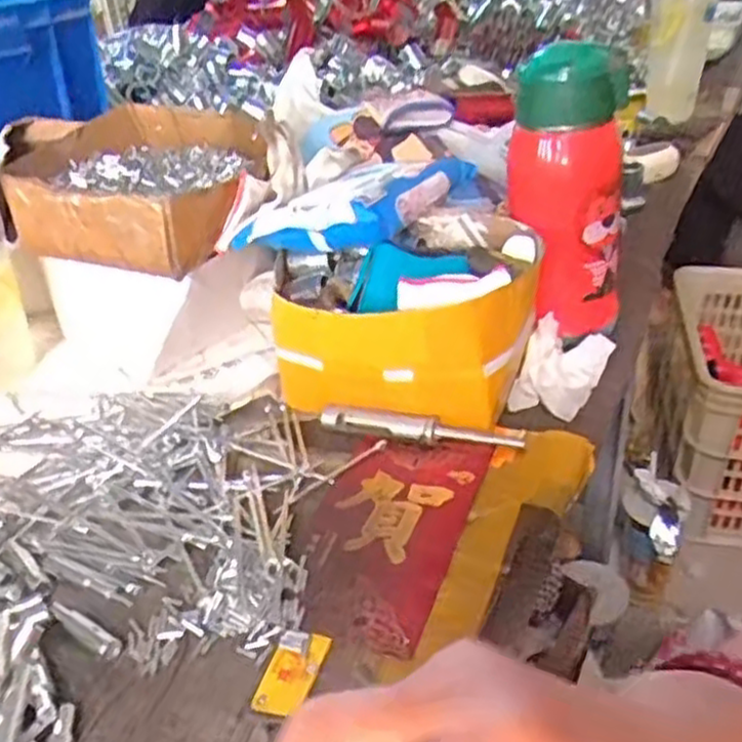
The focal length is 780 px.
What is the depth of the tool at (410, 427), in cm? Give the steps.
Edge pixels: (321, 415), (525, 445)
Actual size across the line of sight ~ 13.2 cm
Apparent size = sqrt((525 - 321)**2 + (445 - 415)**2) = 206 px
Distance from the camera = focal length * actual size / apparent size = 780 * 13.2 / 206 = 50.0 cm
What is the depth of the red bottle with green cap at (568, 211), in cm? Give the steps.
Edge pixels: (578, 41), (564, 341)
Actual size across the line of sight ~ 20.5 cm
Apparent size = sqrt((578 - 564)**2 + (341 - 41)**2) = 300 px
Distance from the camera = focal length * actual size / apparent size = 780 * 20.5 / 300 = 53.3 cm
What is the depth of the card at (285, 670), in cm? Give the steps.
Edge pixels: (312, 633), (272, 716)
Actual size across the line of sight ~ 4.4 cm
Apparent size = sqrt((312 - 272)**2 + (716 - 633)**2) = 92 px
Distance from the camera = focal length * actual size / apparent size = 780 * 4.4 / 92 = 37.3 cm
